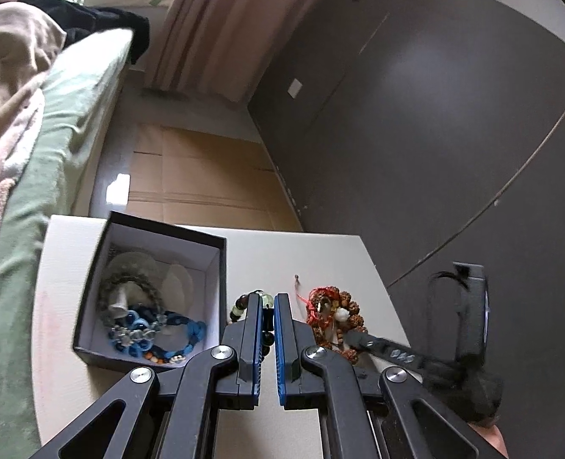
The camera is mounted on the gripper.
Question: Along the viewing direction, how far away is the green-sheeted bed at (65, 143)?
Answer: 27.0 cm

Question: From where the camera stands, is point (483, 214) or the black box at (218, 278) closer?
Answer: the black box at (218, 278)

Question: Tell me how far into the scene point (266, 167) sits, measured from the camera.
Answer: 125.6 cm

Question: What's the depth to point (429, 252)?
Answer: 64.0 cm

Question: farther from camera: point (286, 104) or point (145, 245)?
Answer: point (286, 104)

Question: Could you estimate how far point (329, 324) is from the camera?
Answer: 28.6 cm

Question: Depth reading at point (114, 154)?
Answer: 84.0 cm

